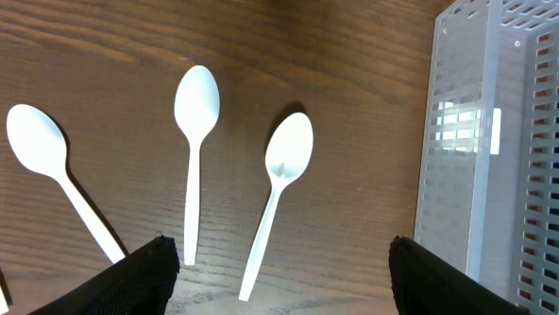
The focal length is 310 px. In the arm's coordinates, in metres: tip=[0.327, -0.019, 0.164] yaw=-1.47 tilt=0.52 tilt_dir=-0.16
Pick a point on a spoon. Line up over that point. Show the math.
Spoon: pixel (291, 143)
Going straight down, the gripper lands at: (249, 193)
Gap right in the picture ~ 0.035 m
Gap up in the picture ~ 0.044 m
Picture right, in the arm's axes = (cos(yaw), sin(yaw)) = (cos(-1.47), sin(-1.47)) = (0.101, -0.995)
Picture up, in the arm's axes = (-sin(yaw), cos(yaw)) = (0.995, 0.101)
Move = gap right * picture right + gap up * picture up = 0.035 * (0.101, -0.995) + 0.044 * (0.995, 0.101) = (0.047, -0.030) m
New position = tip + move = (0.327, -0.019) + (0.047, -0.030) = (0.374, -0.049) m
Length of the move = sqrt(0.047**2 + (-0.030)**2) = 0.056 m
Lined up already (within 0.02 m)? 0.056 >= 0.02, so no
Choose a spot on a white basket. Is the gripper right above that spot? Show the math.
White basket: pixel (499, 210)
Going straight down, the gripper lands at: (249, 193)
Gap right in the picture ~ 0.245 m
Gap up in the picture ~ -0.018 m
Picture right, in the arm's axes = (cos(yaw), sin(yaw)) = (cos(-1.47), sin(-1.47)) = (0.101, -0.995)
Picture up, in the arm's axes = (-sin(yaw), cos(yaw)) = (0.995, 0.101)
Move = gap right * picture right + gap up * picture up = 0.245 * (0.101, -0.995) + (-0.018) * (0.995, 0.101) = (0.007, -0.246) m
New position = tip + move = (0.327, -0.019) + (0.007, -0.246) = (0.334, -0.265) m
Length of the move = sqrt(0.007**2 + (-0.246)**2) = 0.246 m
Lined up (within 0.02 m)? 0.246 >= 0.02, so no
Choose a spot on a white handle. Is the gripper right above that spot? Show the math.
White handle: pixel (93, 223)
Going straight down, the gripper lands at: (249, 193)
Gap right in the picture ~ -0.128 m
Gap up in the picture ~ -0.024 m
Picture right, in the arm's axes = (cos(yaw), sin(yaw)) = (cos(-1.47), sin(-1.47)) = (0.101, -0.995)
Picture up, in the arm's axes = (-sin(yaw), cos(yaw)) = (0.995, 0.101)
Move = gap right * picture right + gap up * picture up = -0.128 * (0.101, -0.995) + (-0.024) * (0.995, 0.101) = (-0.037, 0.125) m
New position = tip + move = (0.327, -0.019) + (-0.037, 0.125) = (0.290, 0.106) m
Length of the move = sqrt((-0.037)**2 + 0.125**2) = 0.130 m
Lined up (within 0.02 m)? 0.130 >= 0.02, so no
